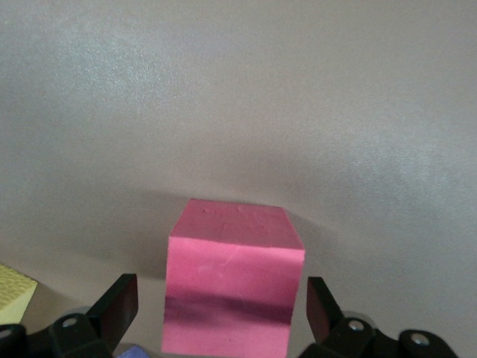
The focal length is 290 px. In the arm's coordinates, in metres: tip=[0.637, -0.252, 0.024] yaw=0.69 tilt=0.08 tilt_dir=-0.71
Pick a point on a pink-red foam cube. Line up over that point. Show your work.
Pink-red foam cube: pixel (232, 288)
Where the gripper would land: (222, 291)
Offset right in the picture ≈ 0.007 m
Offset up in the picture ≈ 0.020 m
Picture right, in the arm's axes = (cos(yaw), sin(yaw)) = (cos(0.69), sin(0.69)) = (0.771, 0.637)
Picture up, in the arm's axes = (-sin(yaw), cos(yaw)) = (-0.637, 0.771)
Move = offset right × picture right + offset up × picture up = 0.007 × (0.771, 0.637) + 0.020 × (-0.637, 0.771) = (-0.007, 0.020) m
Goal = tip + move = (0.637, -0.252) + (-0.007, 0.020) = (0.630, -0.232) m
Length of the move = √((-0.007)² + 0.020²) = 0.021 m
Lined up before the move (within 0.02 m)? 0.021 ≥ 0.02, so no
